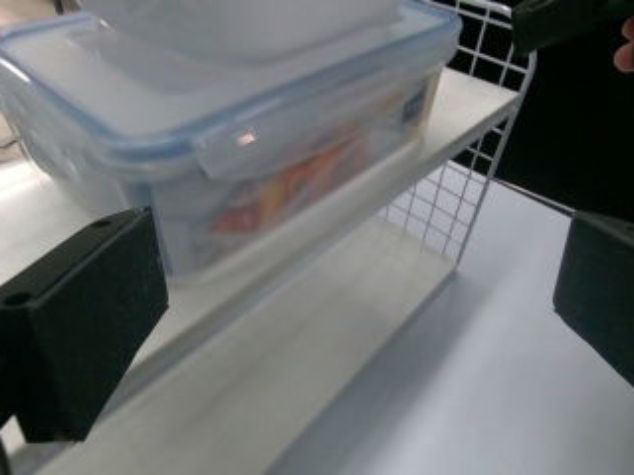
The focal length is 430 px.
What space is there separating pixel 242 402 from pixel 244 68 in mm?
256

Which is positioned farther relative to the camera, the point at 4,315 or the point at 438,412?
the point at 438,412

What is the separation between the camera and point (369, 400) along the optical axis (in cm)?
35.0

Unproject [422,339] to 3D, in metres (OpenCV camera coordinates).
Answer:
(0.098, 0.094, 0.394)

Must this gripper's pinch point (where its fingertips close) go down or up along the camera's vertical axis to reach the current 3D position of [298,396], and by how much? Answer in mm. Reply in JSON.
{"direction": "down", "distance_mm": 122}

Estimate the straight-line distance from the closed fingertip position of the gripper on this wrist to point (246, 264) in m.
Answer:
0.080

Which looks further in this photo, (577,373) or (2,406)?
(577,373)

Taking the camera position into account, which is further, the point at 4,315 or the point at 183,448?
the point at 183,448

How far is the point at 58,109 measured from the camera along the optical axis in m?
0.135

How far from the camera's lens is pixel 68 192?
0.194 m

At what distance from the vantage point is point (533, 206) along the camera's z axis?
1.782 ft

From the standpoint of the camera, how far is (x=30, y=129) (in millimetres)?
152

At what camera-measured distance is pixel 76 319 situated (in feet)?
0.225

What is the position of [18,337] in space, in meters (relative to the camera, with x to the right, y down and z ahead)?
(-0.041, 0.014, 0.061)

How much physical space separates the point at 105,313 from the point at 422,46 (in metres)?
0.178

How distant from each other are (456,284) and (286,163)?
1.078 feet

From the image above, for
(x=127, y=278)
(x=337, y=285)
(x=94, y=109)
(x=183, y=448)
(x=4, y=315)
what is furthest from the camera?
(x=337, y=285)

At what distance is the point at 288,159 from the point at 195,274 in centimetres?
5.7

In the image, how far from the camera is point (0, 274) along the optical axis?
17.2 centimetres

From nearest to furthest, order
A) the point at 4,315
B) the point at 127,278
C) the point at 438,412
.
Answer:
the point at 4,315 → the point at 127,278 → the point at 438,412

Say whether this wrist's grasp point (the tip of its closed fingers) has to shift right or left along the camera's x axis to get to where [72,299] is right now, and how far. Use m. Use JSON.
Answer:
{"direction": "left", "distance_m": 0.052}

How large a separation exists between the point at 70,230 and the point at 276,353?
0.211m

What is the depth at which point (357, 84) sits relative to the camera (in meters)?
0.171

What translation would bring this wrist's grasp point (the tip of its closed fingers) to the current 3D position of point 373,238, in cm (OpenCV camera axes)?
(4.8, -0.1, 35.5)

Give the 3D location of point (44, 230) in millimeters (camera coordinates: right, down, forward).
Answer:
(-118, -3, 190)

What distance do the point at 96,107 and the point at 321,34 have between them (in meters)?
0.093

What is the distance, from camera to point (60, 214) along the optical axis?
0.198 meters
